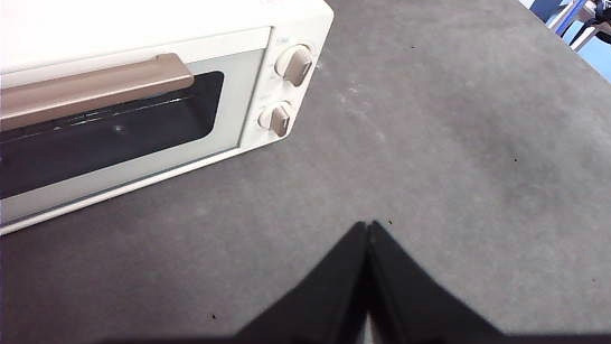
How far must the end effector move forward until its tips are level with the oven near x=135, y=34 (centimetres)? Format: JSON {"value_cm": 23.4}
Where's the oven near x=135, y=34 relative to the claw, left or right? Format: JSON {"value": "left"}
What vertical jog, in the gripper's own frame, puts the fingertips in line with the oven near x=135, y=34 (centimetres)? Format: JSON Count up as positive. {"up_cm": 1.5}
